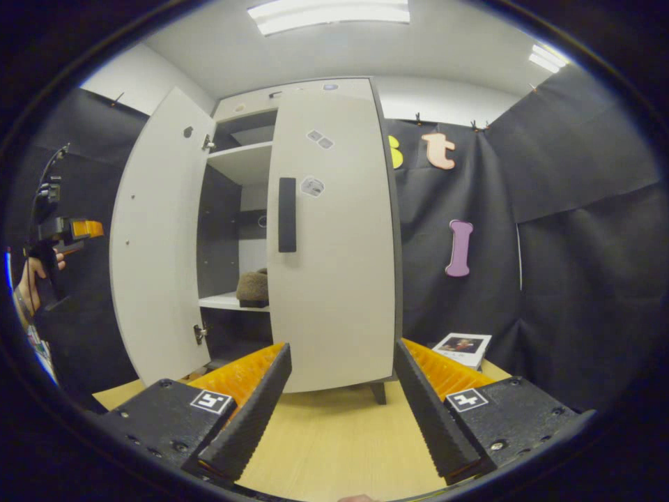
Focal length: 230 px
Input: Work out which of the spot at (412, 186) and the spot at (307, 104) is closer to the camera.
Output: spot at (307, 104)
Input: How far do you reckon the spot at (430, 165) is from the spot at (413, 127), in m? Digits only.
Output: 0.319
Input: farther from camera: the spot at (452, 395) than the spot at (430, 165)?
Output: No
Input: If I drew a straight line from the spot at (307, 104) to the spot at (412, 186), how long would it be, in m? Digits only.
Output: 0.675
Input: Please verify whether the lens is less than 2 m from the spot at (497, 236).
Output: Yes
Input: Camera-to-spot at (413, 127) range, in m? Digits only.
Output: 1.029
Input: How far from the camera would you say the spot at (425, 304) is, in m? Digits only.
Output: 0.917
